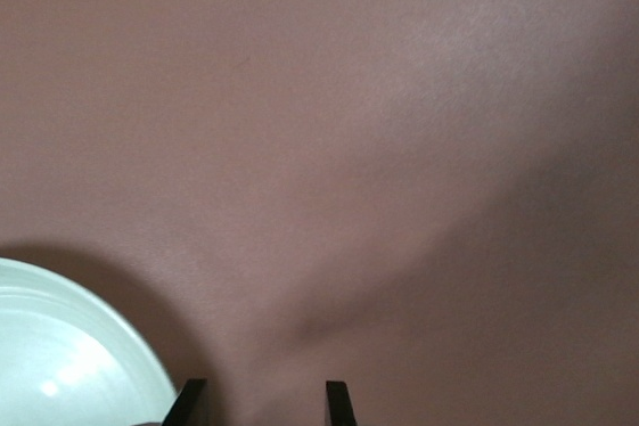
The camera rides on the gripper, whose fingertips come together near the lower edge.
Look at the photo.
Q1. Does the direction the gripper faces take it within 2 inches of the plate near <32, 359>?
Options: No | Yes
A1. No

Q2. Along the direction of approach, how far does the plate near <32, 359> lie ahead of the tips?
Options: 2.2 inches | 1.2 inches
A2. 2.2 inches

